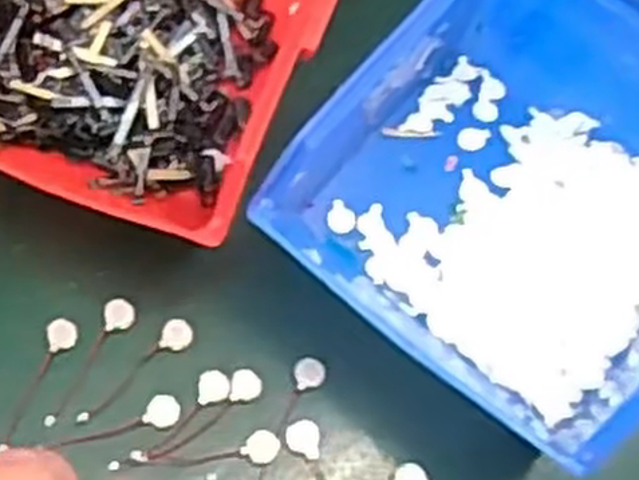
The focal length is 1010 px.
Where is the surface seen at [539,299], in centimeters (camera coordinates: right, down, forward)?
(7.1, 1.9, 35.5)

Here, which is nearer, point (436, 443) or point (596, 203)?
point (436, 443)

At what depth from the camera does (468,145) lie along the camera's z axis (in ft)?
1.245

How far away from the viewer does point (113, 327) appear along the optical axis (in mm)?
323

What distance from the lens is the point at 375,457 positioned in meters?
0.323

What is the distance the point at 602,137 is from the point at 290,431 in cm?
15.7

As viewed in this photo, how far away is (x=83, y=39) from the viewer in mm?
352

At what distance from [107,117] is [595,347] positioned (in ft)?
0.577

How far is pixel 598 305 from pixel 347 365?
86 millimetres

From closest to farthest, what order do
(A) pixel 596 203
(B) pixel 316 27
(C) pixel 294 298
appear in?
1. (B) pixel 316 27
2. (C) pixel 294 298
3. (A) pixel 596 203

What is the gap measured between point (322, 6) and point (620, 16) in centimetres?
9.9

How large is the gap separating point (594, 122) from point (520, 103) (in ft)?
0.085

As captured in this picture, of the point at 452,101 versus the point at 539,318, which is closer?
the point at 539,318

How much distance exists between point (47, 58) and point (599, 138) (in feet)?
0.652

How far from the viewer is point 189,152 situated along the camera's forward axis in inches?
13.73

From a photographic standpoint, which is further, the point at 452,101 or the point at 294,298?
the point at 452,101

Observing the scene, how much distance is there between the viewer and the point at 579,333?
0.350 metres

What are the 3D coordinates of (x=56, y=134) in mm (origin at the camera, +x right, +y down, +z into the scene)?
(-89, -36, 337)

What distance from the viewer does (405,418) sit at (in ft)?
1.086

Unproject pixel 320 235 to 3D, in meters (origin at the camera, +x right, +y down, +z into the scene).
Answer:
(0.000, -0.002, 0.352)

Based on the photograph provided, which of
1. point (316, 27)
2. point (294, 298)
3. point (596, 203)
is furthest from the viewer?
point (596, 203)

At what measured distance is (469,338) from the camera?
34.2 centimetres

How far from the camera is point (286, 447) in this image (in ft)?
1.051
